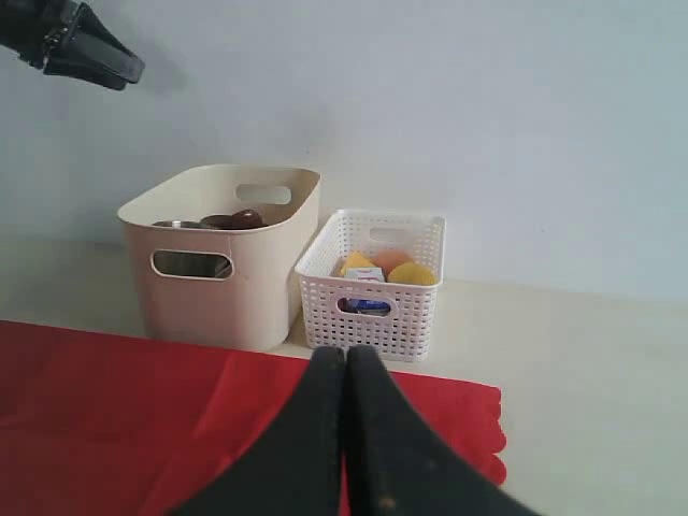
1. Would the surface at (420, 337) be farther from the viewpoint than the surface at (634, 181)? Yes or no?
No
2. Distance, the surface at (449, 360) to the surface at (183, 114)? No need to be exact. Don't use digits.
Forty-six centimetres
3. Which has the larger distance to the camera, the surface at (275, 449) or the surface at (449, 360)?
The surface at (449, 360)
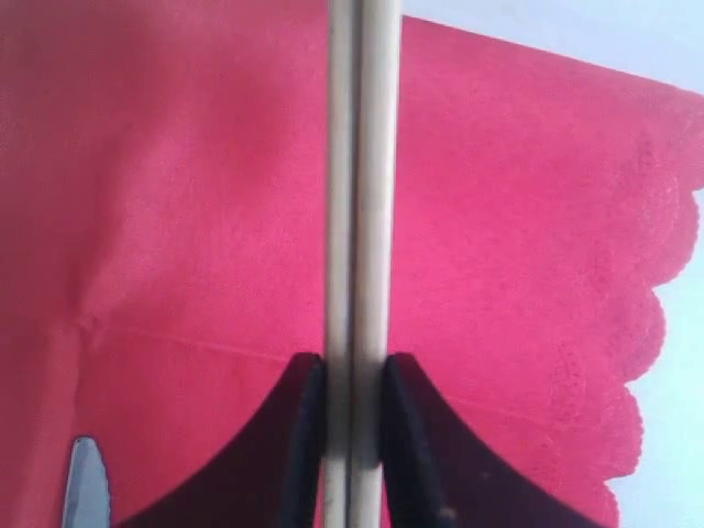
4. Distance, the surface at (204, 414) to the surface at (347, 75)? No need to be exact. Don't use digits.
Fourteen centimetres
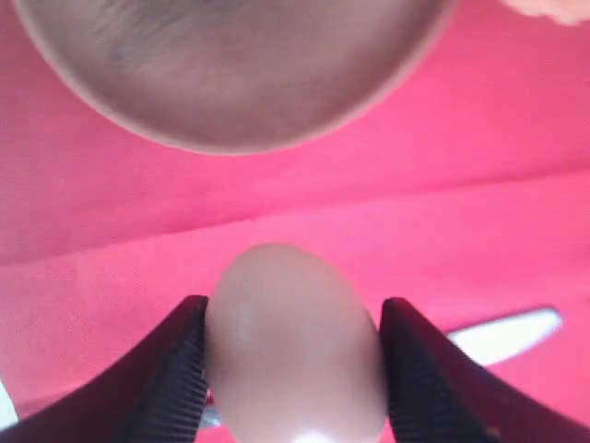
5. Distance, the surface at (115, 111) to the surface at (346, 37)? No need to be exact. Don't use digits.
Eight centimetres
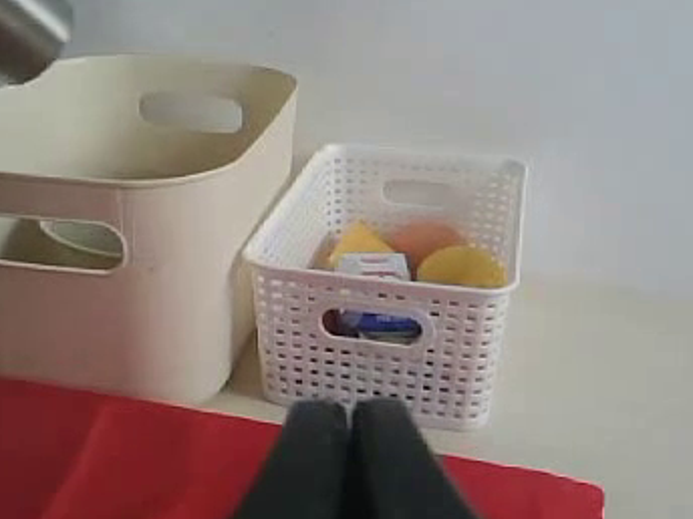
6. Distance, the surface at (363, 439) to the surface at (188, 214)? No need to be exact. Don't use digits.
Forty centimetres
